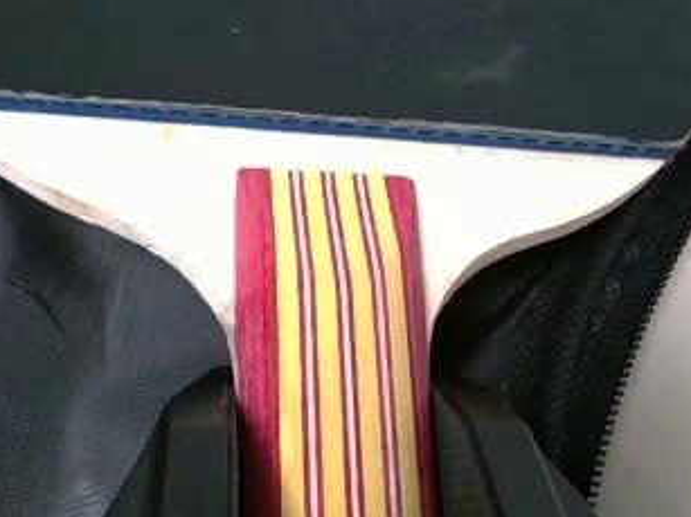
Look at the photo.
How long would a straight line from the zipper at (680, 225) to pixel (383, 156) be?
approx 5.9 centimeters

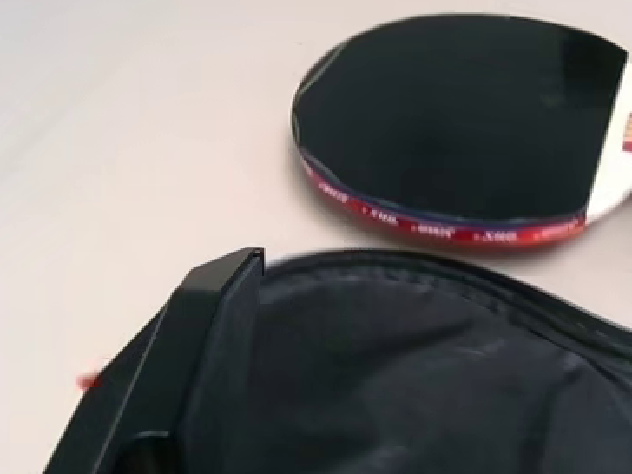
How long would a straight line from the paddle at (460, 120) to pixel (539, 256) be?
approx 7.1 centimeters

